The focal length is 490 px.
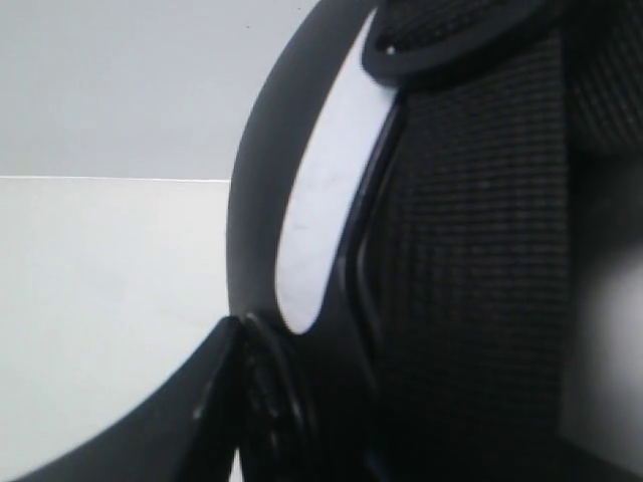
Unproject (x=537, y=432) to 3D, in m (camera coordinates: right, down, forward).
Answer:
(0.027, 0.027, 0.062)

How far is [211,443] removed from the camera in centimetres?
8.1

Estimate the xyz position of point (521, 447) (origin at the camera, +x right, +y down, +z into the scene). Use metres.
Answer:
(0.025, 0.028, 0.062)

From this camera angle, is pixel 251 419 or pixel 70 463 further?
pixel 251 419

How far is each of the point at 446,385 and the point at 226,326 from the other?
2.18 inches

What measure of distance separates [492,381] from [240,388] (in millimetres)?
56

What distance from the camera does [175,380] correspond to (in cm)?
8.8

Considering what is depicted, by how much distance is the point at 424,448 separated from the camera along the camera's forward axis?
0.235 ft

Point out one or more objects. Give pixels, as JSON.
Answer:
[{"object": "black helmet", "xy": [472, 261]}]

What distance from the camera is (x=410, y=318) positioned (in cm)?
7.5

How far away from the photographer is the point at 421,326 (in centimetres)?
7.4

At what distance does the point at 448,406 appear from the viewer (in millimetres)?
69

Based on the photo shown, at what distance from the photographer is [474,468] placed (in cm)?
6.3

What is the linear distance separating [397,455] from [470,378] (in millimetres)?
18

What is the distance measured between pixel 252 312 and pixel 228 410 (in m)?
0.02

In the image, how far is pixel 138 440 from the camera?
0.07m
